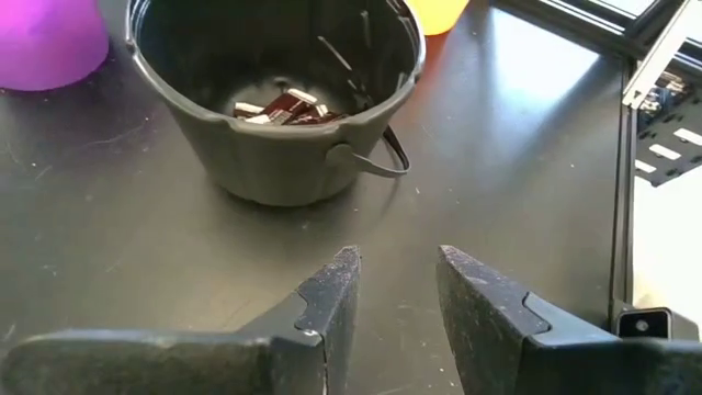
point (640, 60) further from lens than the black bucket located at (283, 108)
yes

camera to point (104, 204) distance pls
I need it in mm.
283 mm

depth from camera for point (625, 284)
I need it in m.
0.334 m

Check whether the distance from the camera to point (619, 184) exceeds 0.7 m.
no

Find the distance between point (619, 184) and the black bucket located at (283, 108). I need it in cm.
37.0 cm

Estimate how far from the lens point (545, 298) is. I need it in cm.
31.5 cm

